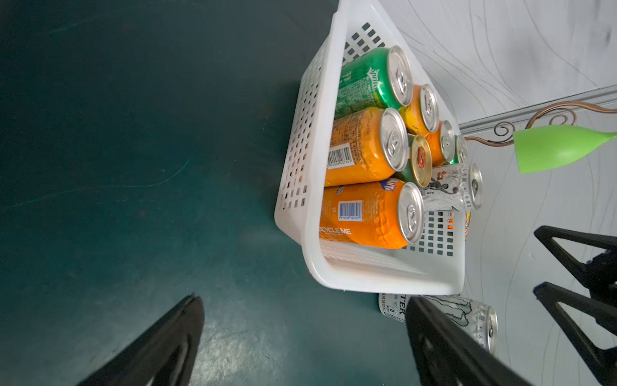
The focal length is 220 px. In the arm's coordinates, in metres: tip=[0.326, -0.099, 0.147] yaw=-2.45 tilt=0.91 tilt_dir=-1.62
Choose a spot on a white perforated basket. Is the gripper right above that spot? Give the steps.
White perforated basket: at (435, 264)
Spot straight below the gripper: (207, 265)
Offset right in the image ≈ 0.338 m
Offset up in the image ≈ -0.029 m
Image right, in the arm's axes = (cos(yaw), sin(yaw)) = (cos(-2.45), sin(-2.45)) = (-0.770, -0.638)
Image up, in the arm's axes = (-sin(yaw), cos(yaw)) = (0.638, -0.770)
Move = offset right × image right + offset up × image up = 0.338 × (-0.770, -0.638) + (-0.029) × (0.638, -0.770) = (-0.279, -0.193) m
Goal = tip + move = (0.326, -0.099) + (-0.279, -0.193) = (0.047, -0.292) m
Length of the move = √((-0.279)² + (-0.193)²) = 0.339 m
Lined up (within 0.02 m)? 0.339 ≥ 0.02, so no
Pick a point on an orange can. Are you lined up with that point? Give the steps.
Orange can: at (369, 149)
Spot straight below the gripper: (207, 265)
Offset right in the image ≈ 0.089 m
Offset up in the image ≈ 0.092 m
Image right, in the arm's axes = (cos(yaw), sin(yaw)) = (cos(-2.45), sin(-2.45)) = (-0.770, -0.638)
Image up, in the arm's axes = (-sin(yaw), cos(yaw)) = (0.638, -0.770)
Move = offset right × image right + offset up × image up = 0.089 × (-0.770, -0.638) + 0.092 × (0.638, -0.770) = (-0.010, -0.128) m
Goal = tip + move = (0.326, -0.099) + (-0.010, -0.128) = (0.316, -0.227) m
Length of the move = √((-0.010)² + (-0.128)²) = 0.128 m
Lined up (within 0.02 m)? 0.128 ≥ 0.02, so no
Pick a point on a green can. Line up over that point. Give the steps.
Green can: at (376, 83)
Spot straight below the gripper: (207, 265)
Offset right in the image ≈ 0.104 m
Offset up in the image ≈ 0.154 m
Image right, in the arm's axes = (cos(yaw), sin(yaw)) = (cos(-2.45), sin(-2.45)) = (-0.770, -0.638)
Image up, in the arm's axes = (-sin(yaw), cos(yaw)) = (0.638, -0.770)
Move = offset right × image right + offset up × image up = 0.104 × (-0.770, -0.638) + 0.154 × (0.638, -0.770) = (0.018, -0.185) m
Goal = tip + move = (0.326, -0.099) + (0.018, -0.185) = (0.344, -0.284) m
Length of the move = √(0.018² + (-0.185)²) = 0.186 m
Lined up to begin with (within 0.02 m)? 0.186 ≥ 0.02, so no
